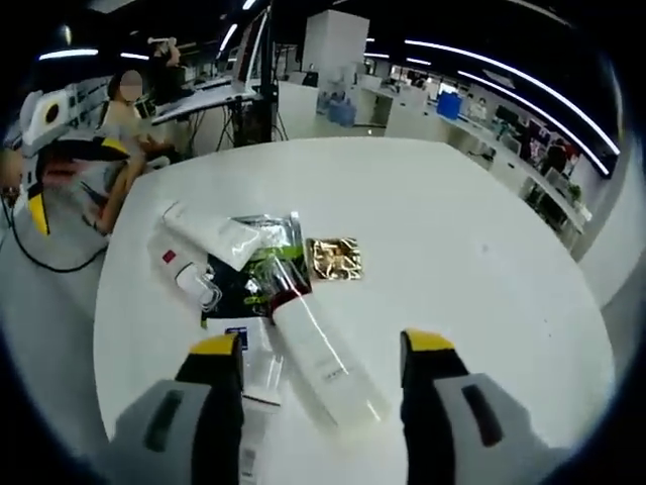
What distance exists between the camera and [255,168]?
38.9 centimetres

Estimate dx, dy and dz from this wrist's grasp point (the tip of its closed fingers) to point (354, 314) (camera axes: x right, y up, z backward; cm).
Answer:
(2.2, -1.8, -7.4)

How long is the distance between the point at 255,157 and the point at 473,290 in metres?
0.48

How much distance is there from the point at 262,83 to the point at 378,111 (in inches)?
136.47

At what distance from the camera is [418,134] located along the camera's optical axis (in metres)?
2.12

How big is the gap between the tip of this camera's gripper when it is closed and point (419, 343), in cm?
5.7

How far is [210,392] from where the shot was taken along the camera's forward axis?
0.175ft

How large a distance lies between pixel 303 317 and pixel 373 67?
571.9 cm

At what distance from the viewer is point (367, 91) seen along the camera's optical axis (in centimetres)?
285.0

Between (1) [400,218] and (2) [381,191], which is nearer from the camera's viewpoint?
(1) [400,218]

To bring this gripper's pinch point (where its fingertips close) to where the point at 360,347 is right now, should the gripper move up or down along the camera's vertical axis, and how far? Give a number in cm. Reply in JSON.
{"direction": "down", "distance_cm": 4.3}

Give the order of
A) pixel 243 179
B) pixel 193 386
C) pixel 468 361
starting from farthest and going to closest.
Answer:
pixel 243 179 → pixel 468 361 → pixel 193 386

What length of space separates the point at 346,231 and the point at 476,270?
8.38 inches

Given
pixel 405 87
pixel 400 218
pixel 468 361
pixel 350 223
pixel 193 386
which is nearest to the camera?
pixel 193 386

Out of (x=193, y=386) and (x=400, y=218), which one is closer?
(x=193, y=386)

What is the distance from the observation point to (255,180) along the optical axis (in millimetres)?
355

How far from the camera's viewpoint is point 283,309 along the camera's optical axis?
0.518ft

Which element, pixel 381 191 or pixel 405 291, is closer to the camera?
pixel 405 291

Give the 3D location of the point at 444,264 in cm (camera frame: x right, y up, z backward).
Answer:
(17.3, -3.2, -26.0)

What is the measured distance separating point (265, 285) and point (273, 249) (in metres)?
0.05

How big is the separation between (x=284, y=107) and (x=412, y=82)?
3995mm

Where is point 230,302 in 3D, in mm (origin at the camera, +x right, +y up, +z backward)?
(-89, -61, -190)

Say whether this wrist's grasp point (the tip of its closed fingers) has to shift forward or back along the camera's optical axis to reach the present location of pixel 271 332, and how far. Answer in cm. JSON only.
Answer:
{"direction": "forward", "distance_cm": 4.8}

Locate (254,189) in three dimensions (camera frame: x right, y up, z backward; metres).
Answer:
(-0.110, 0.086, -0.335)

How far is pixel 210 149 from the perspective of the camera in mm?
1371

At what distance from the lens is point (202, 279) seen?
0.591 ft

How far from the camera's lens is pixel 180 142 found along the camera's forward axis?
1324 mm
